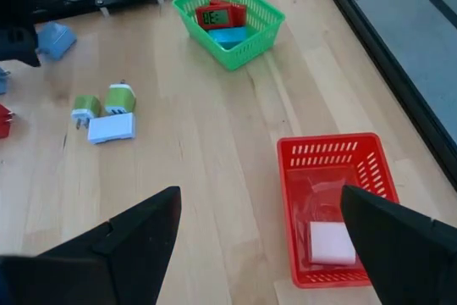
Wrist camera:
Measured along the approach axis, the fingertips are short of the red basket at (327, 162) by 8.7 inches.
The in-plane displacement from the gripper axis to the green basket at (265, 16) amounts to 1.2 inches to the right and 4.1 inches up.
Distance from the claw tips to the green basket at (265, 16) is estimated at 15.8 inches.
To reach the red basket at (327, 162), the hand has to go right.
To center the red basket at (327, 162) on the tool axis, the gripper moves 3.9 inches to the right and 3.0 inches down.
